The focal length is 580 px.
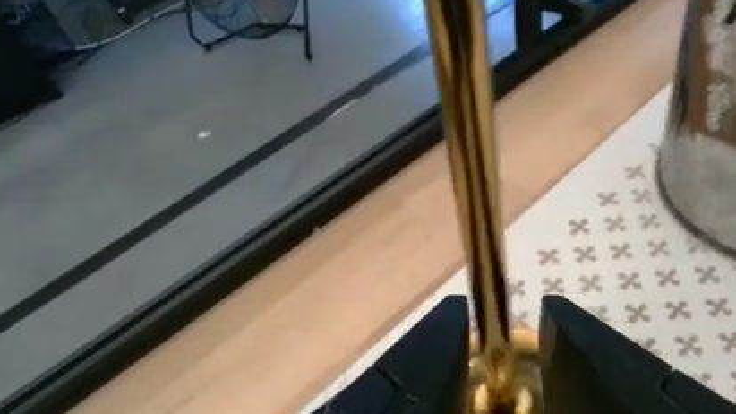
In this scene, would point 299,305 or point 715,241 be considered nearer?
point 715,241

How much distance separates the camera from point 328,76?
2.24 m

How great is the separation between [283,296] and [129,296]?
1405 mm

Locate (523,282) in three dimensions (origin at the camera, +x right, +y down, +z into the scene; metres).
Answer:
(0.048, 0.023, 0.174)

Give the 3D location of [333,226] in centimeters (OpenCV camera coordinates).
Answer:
(-2.4, 1.5, 44.1)

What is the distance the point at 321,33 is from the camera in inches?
97.84

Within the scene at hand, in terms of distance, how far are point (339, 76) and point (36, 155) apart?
1132 mm

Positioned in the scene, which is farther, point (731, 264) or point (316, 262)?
point (316, 262)

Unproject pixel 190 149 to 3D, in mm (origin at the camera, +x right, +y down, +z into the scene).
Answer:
(-599, -196, 2096)

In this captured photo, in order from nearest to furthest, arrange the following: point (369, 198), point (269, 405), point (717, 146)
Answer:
point (717, 146)
point (269, 405)
point (369, 198)

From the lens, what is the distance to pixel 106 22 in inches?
115.27

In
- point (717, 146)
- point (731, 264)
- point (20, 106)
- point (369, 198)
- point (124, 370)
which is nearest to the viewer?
point (717, 146)

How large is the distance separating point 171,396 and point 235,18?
2.39 metres

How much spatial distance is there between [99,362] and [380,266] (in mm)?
185

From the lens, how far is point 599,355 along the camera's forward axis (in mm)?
75

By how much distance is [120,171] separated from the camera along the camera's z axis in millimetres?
2096

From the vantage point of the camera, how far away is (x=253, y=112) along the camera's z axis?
2.18 m

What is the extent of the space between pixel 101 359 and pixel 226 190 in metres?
1.54

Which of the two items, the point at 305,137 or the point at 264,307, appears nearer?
the point at 264,307

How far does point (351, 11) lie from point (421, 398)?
264.4cm

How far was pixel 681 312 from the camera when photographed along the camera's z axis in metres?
0.15

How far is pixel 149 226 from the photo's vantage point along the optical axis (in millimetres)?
1855

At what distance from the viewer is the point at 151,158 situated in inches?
83.06
